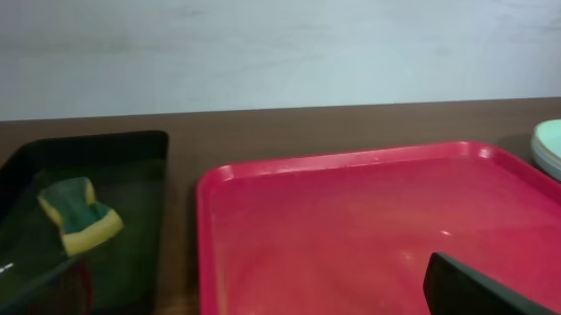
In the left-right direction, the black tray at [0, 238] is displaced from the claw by 26.3 centimeters left.
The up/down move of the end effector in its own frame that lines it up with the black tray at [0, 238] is 15.5 centimeters down.
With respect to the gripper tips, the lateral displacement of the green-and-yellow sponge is 16.4 centimeters left.
